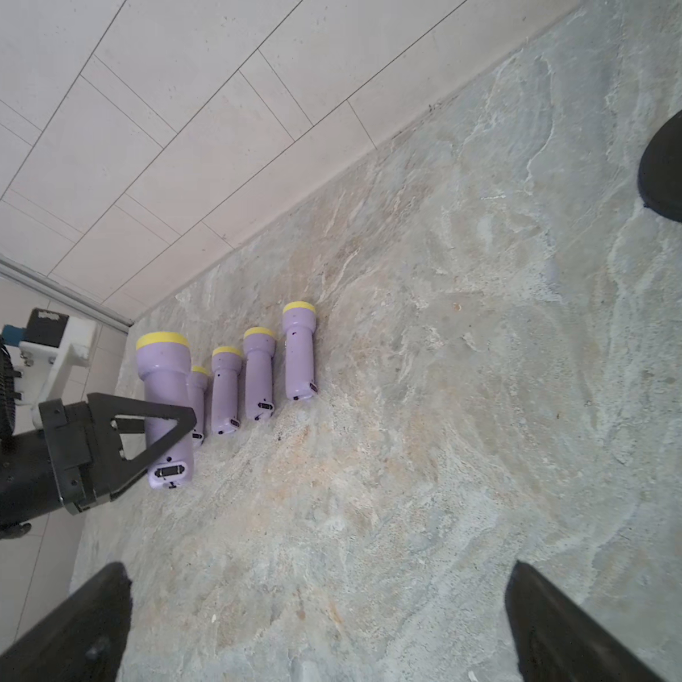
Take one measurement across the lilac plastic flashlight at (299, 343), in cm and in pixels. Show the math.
True span ≈ 12.6 cm
Opposite edges: (299, 301), (301, 399)
Apparent span = √((301 − 299)² + (399 − 301)²) = 98 px
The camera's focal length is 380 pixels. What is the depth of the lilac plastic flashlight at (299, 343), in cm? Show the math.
Distance from the camera = focal length × true span ÷ apparent span = 380 × 12.6 ÷ 98 = 48.9 cm
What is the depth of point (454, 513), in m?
0.34
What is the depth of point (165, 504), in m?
0.61
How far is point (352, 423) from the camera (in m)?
0.44
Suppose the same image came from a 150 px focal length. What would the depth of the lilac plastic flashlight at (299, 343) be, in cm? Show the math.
Distance from the camera = focal length × true span ÷ apparent span = 150 × 12.6 ÷ 98 = 19.3 cm
